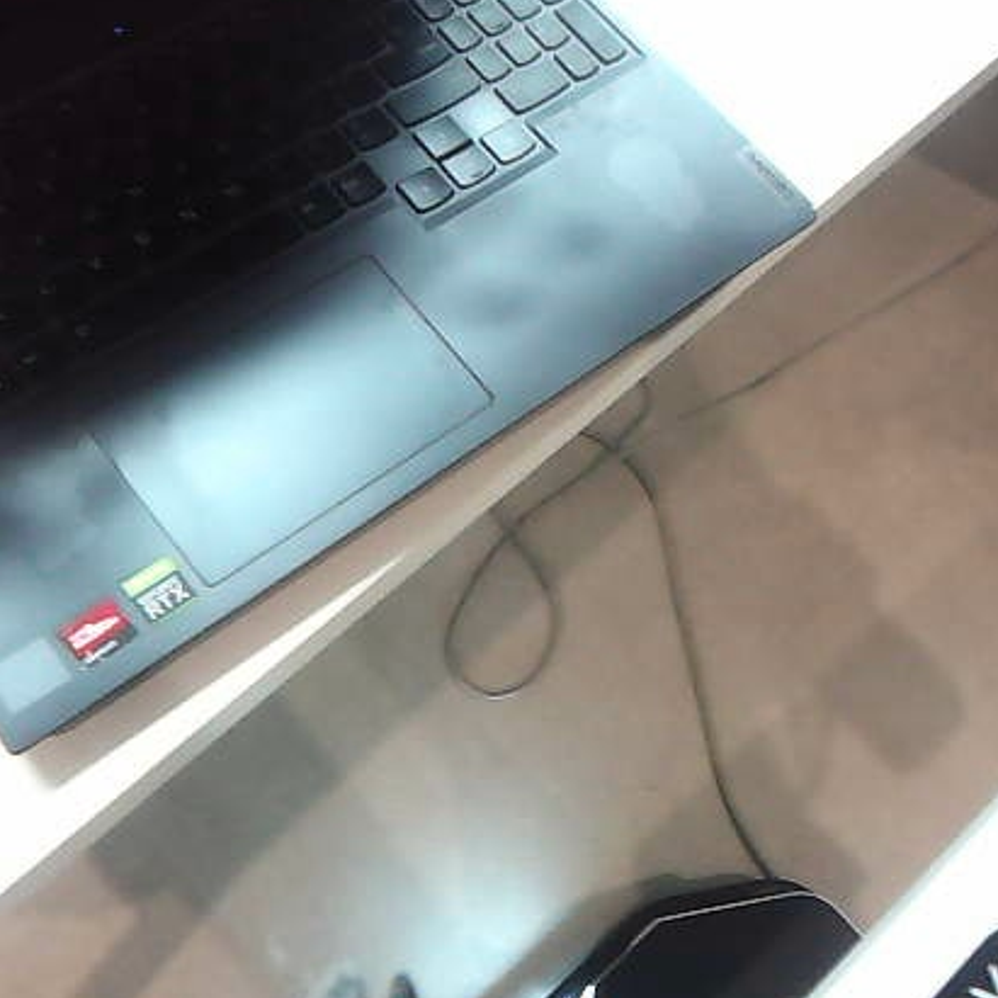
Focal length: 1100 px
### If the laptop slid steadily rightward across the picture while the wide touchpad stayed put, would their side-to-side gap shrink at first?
yes

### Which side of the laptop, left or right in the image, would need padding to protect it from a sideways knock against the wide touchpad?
right

